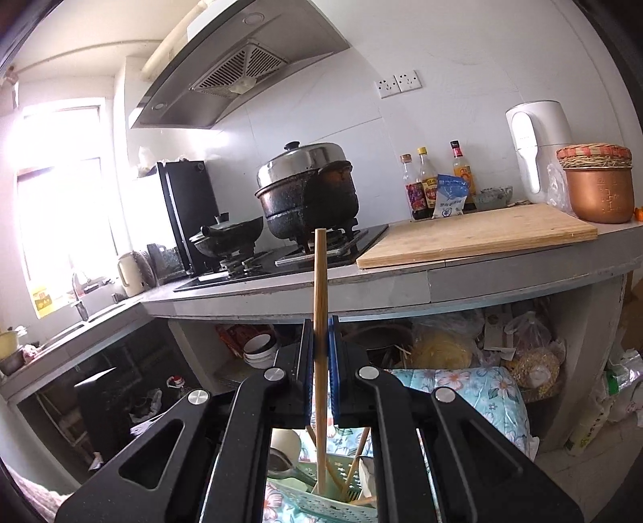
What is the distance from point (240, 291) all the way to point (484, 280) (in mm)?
505

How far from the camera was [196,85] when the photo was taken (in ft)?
2.382

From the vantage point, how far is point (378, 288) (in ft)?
1.349

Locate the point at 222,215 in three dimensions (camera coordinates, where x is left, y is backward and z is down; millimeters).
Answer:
(374, -902, -199)

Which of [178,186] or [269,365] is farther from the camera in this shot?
[178,186]

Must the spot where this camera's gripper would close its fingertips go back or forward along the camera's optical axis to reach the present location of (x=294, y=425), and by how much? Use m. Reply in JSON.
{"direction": "back", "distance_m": 0.062}

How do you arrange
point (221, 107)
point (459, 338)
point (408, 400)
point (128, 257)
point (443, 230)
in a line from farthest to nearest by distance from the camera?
point (128, 257)
point (221, 107)
point (459, 338)
point (443, 230)
point (408, 400)

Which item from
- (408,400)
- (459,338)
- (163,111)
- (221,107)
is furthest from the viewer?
(221,107)

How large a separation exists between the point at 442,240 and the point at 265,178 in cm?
45.4

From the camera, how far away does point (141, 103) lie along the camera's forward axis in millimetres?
656

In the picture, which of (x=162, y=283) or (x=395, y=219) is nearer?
(x=395, y=219)

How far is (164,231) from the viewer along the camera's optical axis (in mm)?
1202

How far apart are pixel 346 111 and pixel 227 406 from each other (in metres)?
1.029

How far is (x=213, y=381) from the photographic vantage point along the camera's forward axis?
970 mm

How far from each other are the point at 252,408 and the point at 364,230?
823mm

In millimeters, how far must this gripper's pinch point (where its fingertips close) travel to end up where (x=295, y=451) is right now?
269

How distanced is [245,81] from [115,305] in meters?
1.337

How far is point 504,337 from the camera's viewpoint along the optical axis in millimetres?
540

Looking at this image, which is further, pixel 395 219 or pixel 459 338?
pixel 395 219

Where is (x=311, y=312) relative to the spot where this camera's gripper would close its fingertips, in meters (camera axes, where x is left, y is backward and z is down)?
(0.016, -0.359, 0.057)

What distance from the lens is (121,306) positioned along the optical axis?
0.957 m

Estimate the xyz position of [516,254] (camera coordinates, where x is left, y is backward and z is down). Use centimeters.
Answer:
(-30.3, -29.0, -1.8)

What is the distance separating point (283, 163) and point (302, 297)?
330 millimetres

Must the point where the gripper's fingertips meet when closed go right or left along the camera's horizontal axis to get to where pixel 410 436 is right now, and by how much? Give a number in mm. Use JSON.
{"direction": "right", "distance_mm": 23}

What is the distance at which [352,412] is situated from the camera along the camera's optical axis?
67 mm

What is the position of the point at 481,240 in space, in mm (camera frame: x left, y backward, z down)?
(-255, -325, -40)

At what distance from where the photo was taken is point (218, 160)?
3.929ft
